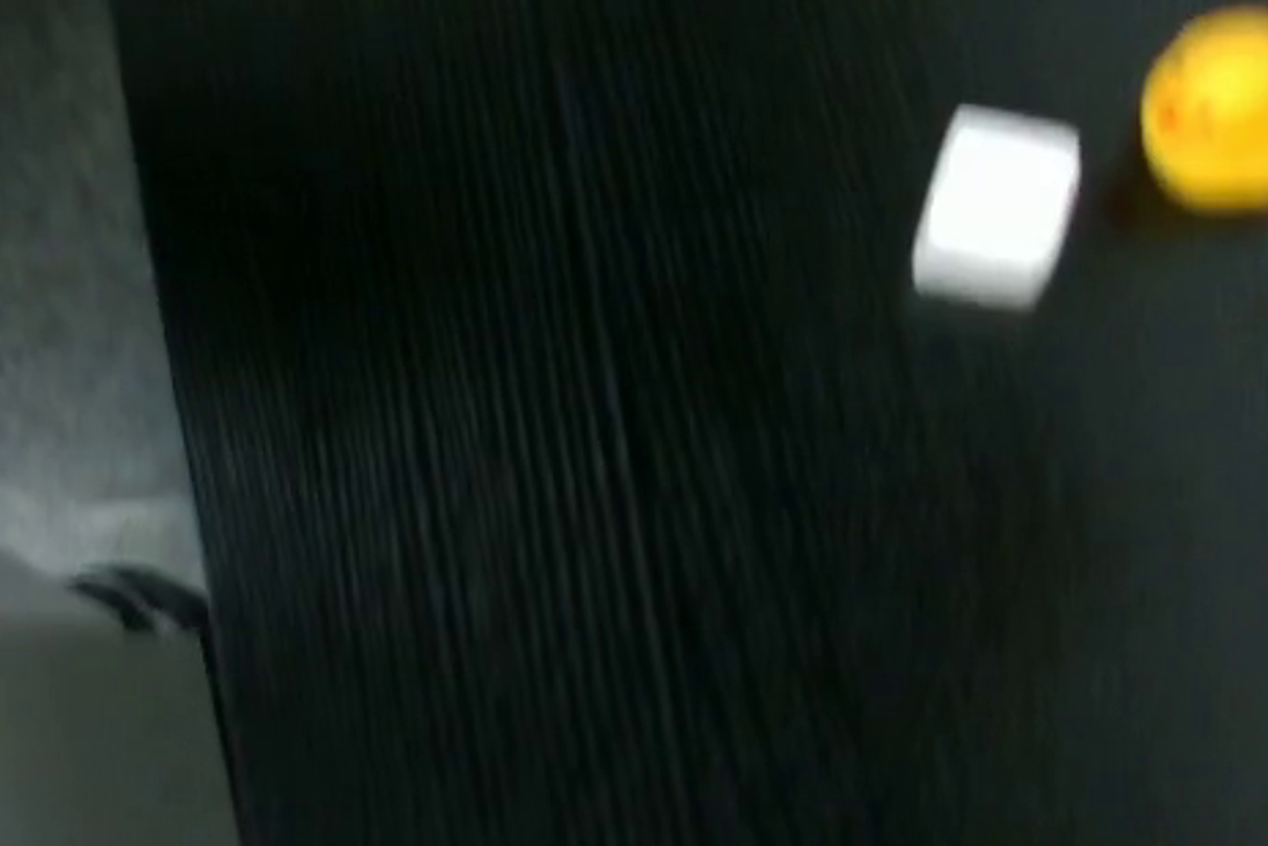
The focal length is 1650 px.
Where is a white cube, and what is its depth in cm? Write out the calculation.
Position in the image: (995, 217)
Opposite edges: (975, 302), (1021, 116)
Apparent span = sqrt((1021 - 975)**2 + (302 - 116)**2) = 192 px
Physical span ~ 5.6 cm
Depth = focal length * physical span / apparent span = 1650 * 5.6 / 192 = 48.1 cm
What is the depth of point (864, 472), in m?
0.473
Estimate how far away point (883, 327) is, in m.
0.479
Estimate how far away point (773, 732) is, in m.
0.466
